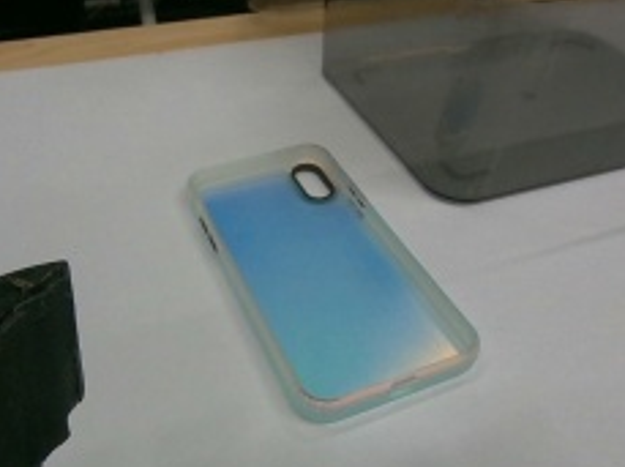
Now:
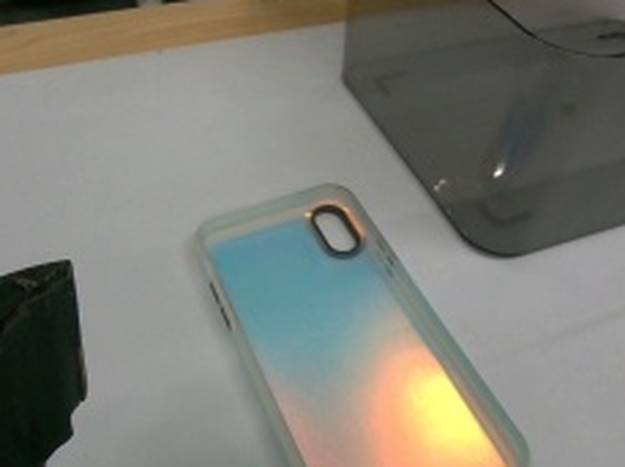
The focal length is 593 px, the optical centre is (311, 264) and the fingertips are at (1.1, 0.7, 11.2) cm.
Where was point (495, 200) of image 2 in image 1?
[456, 160]
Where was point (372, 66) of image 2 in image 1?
[349, 63]
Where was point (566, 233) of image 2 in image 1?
[520, 185]
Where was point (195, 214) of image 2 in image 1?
[187, 169]
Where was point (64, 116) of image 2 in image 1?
[73, 100]
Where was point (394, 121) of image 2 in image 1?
[368, 103]
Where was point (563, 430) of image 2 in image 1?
[512, 328]
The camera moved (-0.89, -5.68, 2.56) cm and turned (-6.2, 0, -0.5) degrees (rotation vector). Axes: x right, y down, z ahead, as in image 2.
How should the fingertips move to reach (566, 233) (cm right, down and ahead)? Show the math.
In image 1: (520, 185)
Lens distortion: small
Without the rotation = (520, 185) rotated by (6.2, 0, 0.5) degrees = (525, 120)
Disparity in y = 120 - 233 = -113 px
Pixels from centre = 120 - 264 = -144 px
Depth = (focal length · move down - pixels from centre · move ahead) / disparity = (593 · (-5.68) - (-144) · 2.56) / (-113) = (-3368.24 - (-368.64)) / (-113) = -2999.6 / (-113) = 26.5 cm
Right of the camera = (x - centre x) · depth / focal length = (566 - 311) · 26.5 / 593 = 11.4 cm
Down from the camera = (y - centre y) · depth / focal length = (233 - 264) · 26.5 / 593 = -1.4 cm
Offset = (right, down, depth) - fingertips = (11.4, -1.4, 26.5) - (1.1, 0.7, 11.2) = (10.3, -2.1, 15.3) cm
Between the fingers? no
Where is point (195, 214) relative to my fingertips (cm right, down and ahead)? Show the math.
In image 1: (187, 169)
Lens distortion: small
Without the rotation = (187, 169) rotated by (6.2, 0, 0.5) degrees = (185, 101)
Disparity in y = 101 - 214 = -113 px
Pixels from centre = 101 - 264 = -163 px
Depth = (focal length · move down - pixels from centre · move ahead) / disparity = (593 · (-5.68) - (-163) · 2.56) / (-113) = (-3368.24 - (-417.28)) / (-113) = -2950.96 / (-113) = 26.1 cm
Right of the camera = (x - centre x) · depth / focal length = (195 - 311) · 26.1 / 593 = -5.1 cm
Down from the camera = (y - centre y) · depth / focal length = (214 - 264) · 26.1 / 593 = -2.2 cm
Offset = (right, down, depth) - fingertips = (-5.1, -2.2, 26.1) - (1.1, 0.7, 11.2) = (-6.2, -2.9, 14.9) cm
Between the fingers? no
